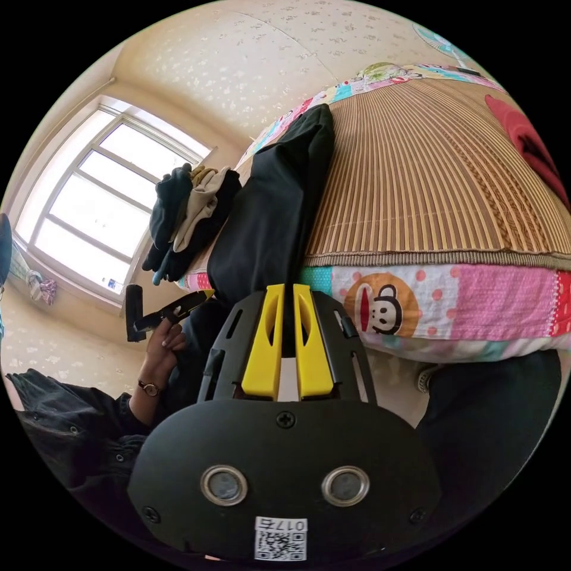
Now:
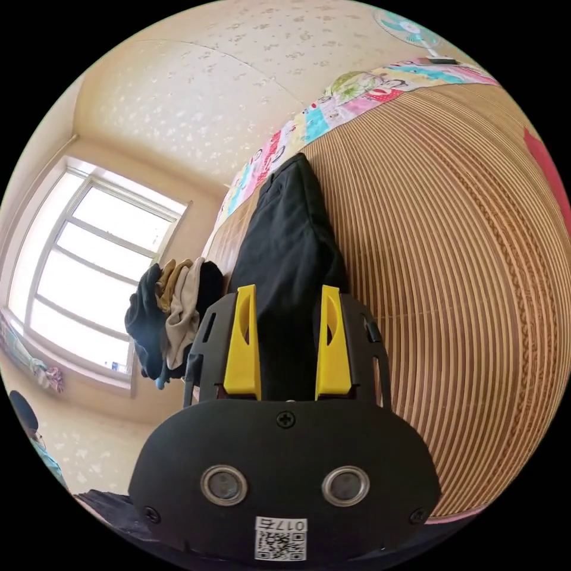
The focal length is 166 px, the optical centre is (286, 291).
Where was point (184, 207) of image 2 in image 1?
[208, 151]
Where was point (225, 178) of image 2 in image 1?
[252, 132]
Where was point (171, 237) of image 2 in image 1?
hidden
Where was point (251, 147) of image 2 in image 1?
[282, 108]
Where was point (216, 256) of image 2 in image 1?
hidden
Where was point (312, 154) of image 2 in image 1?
[333, 108]
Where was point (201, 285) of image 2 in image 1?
[224, 183]
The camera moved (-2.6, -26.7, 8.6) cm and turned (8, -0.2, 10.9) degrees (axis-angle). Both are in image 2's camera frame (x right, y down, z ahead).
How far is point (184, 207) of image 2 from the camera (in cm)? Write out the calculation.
Match in image 1: (208, 151)
Lens distortion: too large to triangulate
Depth ≈ 147.1 cm
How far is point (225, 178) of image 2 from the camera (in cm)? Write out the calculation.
Match in image 1: (252, 132)
Lens distortion: too large to triangulate
Depth ≈ 145.6 cm
